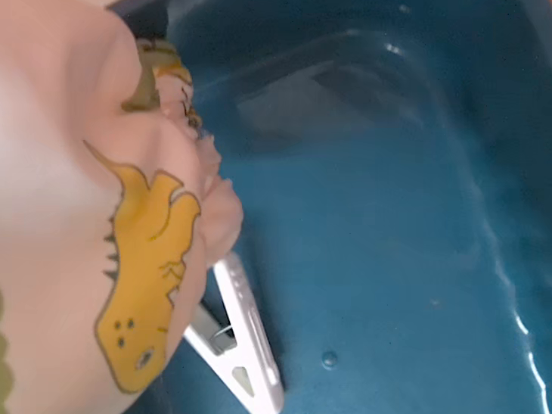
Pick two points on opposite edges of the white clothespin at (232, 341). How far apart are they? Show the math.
Real size: about 2.6 cm
Edges: (198, 353), (264, 331)
Size in the image = sqrt((264 - 198)^2 + (353 - 331)^2) = 70 px
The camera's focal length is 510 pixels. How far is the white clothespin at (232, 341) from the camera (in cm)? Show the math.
Distance = focal length * real size / size in the image = 510 * 2.6 / 70 = 18.9 cm
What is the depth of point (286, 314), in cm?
19.6
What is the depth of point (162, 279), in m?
0.108
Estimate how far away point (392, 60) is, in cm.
19.0
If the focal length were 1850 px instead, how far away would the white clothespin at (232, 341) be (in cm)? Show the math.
Distance = focal length * real size / size in the image = 1850 * 2.6 / 70 = 68.7 cm
